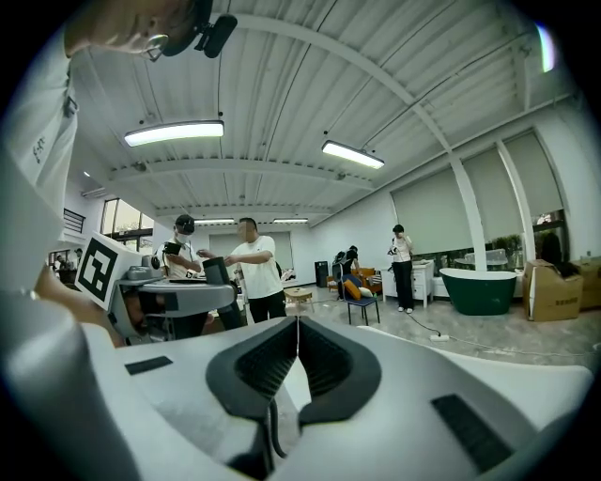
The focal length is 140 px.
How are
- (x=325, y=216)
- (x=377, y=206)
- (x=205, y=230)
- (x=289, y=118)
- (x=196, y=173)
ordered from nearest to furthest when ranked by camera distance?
(x=289, y=118), (x=196, y=173), (x=377, y=206), (x=205, y=230), (x=325, y=216)

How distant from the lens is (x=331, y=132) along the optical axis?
1677mm

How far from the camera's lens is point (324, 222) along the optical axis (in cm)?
546.8

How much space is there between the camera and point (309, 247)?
5.151m

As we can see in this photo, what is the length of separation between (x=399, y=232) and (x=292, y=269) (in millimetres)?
3521

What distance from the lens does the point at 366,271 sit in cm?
339.8

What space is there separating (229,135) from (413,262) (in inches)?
145.90

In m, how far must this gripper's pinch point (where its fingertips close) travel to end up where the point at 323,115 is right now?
2.108

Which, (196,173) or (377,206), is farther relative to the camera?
(377,206)

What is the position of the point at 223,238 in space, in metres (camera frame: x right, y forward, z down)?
(-2.556, 4.322, -0.233)

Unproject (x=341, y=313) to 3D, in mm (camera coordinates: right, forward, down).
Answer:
(794, 2576, 1336)

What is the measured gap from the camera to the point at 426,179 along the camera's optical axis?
2.213m

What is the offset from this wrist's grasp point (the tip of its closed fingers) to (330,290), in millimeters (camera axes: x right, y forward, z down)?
(945, 4288, 1411)

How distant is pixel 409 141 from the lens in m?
1.725

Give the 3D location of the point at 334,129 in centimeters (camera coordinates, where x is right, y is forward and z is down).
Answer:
(46.7, 161.0, -160.0)

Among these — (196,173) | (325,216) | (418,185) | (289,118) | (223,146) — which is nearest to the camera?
(289,118)

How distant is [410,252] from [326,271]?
10.387ft

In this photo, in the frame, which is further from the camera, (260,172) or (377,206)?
(377,206)

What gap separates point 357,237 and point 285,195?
94.37 inches

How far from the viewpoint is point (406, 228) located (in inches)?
109.74

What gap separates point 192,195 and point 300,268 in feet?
12.634

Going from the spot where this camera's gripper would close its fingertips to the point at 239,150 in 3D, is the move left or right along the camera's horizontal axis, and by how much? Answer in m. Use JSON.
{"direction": "left", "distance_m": 0.903}

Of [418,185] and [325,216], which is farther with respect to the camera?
[325,216]

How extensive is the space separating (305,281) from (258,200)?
10.118 ft

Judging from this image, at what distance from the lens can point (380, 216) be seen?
10.871 ft

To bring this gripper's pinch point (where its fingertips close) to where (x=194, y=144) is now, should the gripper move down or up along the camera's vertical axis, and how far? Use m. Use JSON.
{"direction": "up", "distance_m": 1.445}

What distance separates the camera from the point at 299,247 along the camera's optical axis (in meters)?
5.023
